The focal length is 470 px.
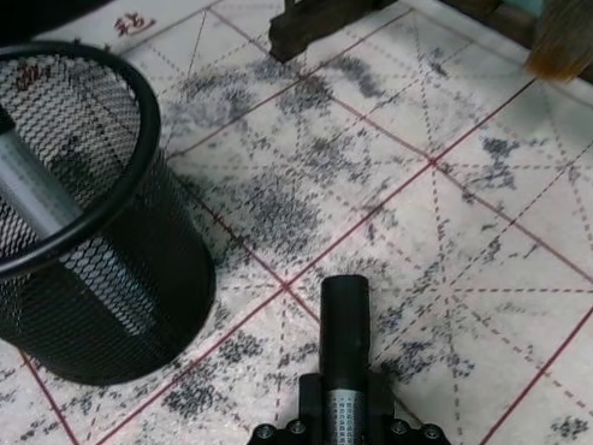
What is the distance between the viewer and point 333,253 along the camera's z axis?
216 mm

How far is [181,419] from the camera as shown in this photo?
181 mm

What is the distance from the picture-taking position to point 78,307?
0.139m

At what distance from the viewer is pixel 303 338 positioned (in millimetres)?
196

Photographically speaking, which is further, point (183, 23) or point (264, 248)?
point (183, 23)

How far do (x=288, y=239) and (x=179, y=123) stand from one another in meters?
0.100

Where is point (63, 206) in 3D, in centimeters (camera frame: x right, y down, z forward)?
(-7.5, -0.5, 15.7)

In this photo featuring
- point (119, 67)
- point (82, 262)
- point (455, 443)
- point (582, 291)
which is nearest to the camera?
point (82, 262)

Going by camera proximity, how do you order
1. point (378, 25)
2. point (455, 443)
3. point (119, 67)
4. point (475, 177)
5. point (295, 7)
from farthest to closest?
point (378, 25) → point (295, 7) → point (475, 177) → point (455, 443) → point (119, 67)

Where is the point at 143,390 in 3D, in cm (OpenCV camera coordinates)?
(-6.0, 6.7, 18.8)

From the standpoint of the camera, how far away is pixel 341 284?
172 mm

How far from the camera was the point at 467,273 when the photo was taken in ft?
0.675

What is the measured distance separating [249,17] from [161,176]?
205mm

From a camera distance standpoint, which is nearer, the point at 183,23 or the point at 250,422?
the point at 250,422

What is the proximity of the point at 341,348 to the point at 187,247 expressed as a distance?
0.221ft

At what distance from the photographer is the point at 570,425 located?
16.9 cm

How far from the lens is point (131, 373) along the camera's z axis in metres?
0.186

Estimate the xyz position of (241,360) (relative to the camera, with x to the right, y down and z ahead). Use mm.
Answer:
(-22, 56, 192)

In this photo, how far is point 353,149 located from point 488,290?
0.326ft

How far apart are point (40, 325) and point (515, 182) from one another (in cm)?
21.1

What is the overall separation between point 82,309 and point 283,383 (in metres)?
0.083

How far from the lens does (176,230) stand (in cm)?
16.4
